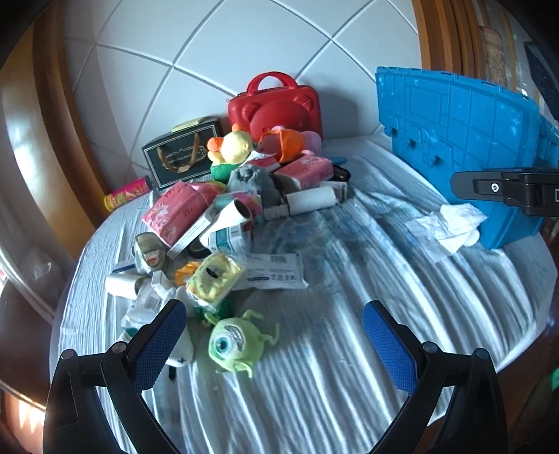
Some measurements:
- Please report the distance between the lens and the spot at (406, 258). (in mm) Write numbers in words.
- three hundred ten millimetres
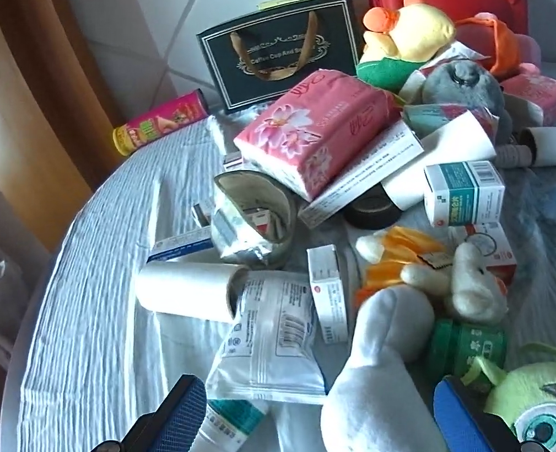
- Please report the distance between the lens and the spot at (222, 384). (in mm) Write numbers in words.
- one hundred eighty millimetres
